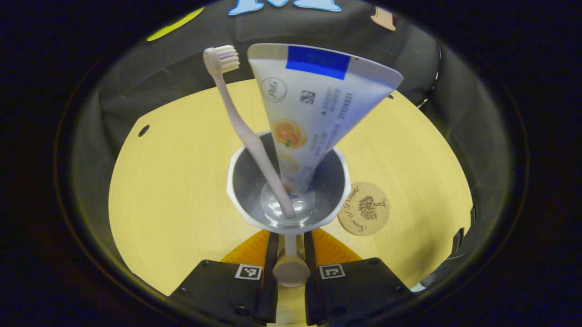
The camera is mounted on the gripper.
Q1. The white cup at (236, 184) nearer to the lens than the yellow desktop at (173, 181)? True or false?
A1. true

